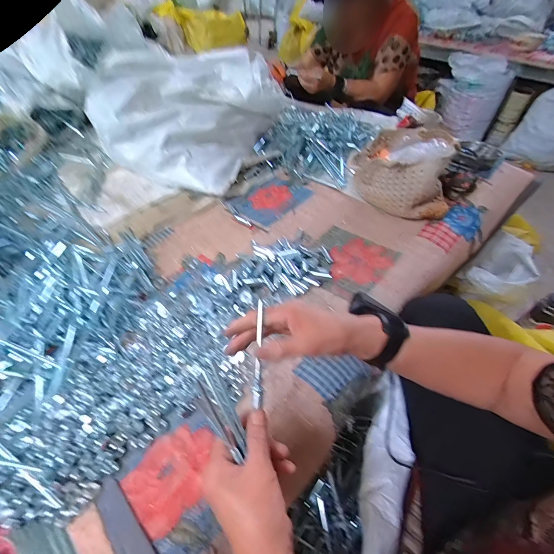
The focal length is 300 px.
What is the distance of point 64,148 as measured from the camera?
0.856 metres

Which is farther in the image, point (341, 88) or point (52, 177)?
point (341, 88)

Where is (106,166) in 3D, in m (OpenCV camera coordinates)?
(-0.462, -0.300, 0.810)

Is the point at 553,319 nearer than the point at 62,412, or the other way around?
the point at 62,412

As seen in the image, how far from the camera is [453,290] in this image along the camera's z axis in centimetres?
89.4

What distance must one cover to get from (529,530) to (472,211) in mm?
605

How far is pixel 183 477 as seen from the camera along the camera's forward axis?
1.093 ft

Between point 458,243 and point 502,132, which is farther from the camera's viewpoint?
point 502,132

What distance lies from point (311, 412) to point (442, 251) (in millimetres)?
413

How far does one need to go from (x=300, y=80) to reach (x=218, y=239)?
81.3 cm

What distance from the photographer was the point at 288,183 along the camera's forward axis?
0.769 metres

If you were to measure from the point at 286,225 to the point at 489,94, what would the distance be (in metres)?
2.252

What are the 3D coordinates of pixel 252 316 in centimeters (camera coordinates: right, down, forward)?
(-2.9, 4.7, 35.3)

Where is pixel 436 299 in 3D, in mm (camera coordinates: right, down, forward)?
(255, 36, 477)

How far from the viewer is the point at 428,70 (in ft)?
6.495

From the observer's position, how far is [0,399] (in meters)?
0.383

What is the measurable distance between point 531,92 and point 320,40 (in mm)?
1793

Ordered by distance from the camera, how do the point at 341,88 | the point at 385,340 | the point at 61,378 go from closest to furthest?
the point at 385,340
the point at 61,378
the point at 341,88

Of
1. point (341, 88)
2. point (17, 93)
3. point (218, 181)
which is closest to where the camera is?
point (218, 181)

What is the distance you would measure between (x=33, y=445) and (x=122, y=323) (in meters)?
0.176

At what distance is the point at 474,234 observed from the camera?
65.6cm

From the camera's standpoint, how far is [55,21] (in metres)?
0.794

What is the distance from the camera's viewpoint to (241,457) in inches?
11.22
